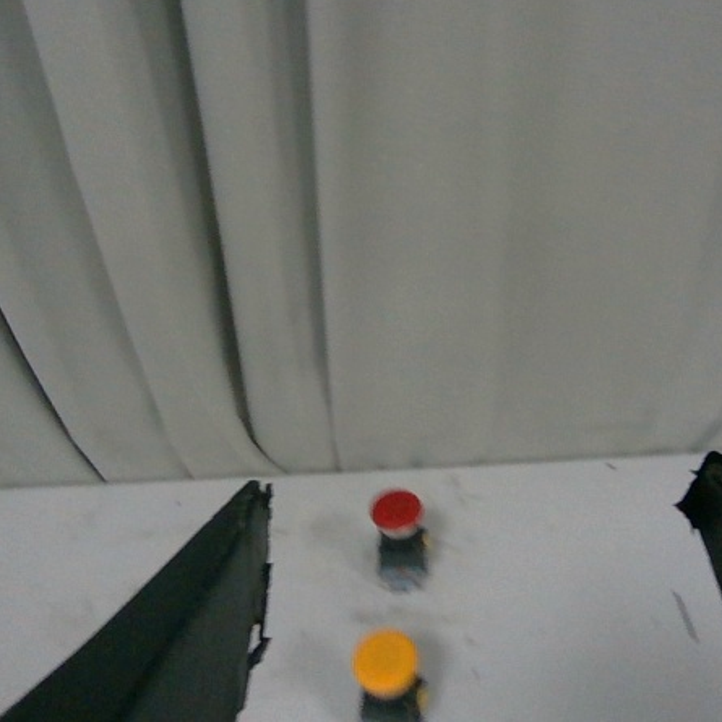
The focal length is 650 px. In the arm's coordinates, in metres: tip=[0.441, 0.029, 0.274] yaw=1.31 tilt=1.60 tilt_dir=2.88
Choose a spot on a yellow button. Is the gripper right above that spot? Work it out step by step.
Yellow button: at (388, 669)
Spot straight below the gripper: below the image
Gap right in the image ≈ -0.036 m
Gap up in the image ≈ 0.157 m
Image right, in the arm's axes = (cos(yaw), sin(yaw)) = (cos(1.31), sin(1.31)) = (0.258, 0.966)
Image up, in the arm's axes = (-sin(yaw), cos(yaw)) = (-0.966, 0.258)
Move = gap right · image right + gap up · image up = -0.036 · (0.258, 0.966) + 0.157 · (-0.966, 0.258) = (-0.161, 0.006) m
Goal = tip + move = (0.441, 0.029) + (-0.161, 0.006) = (0.280, 0.035) m
Length of the move = √((-0.161)² + 0.006²) = 0.161 m
Lined up (within 0.02 m)? 0.161 ≥ 0.02, so no
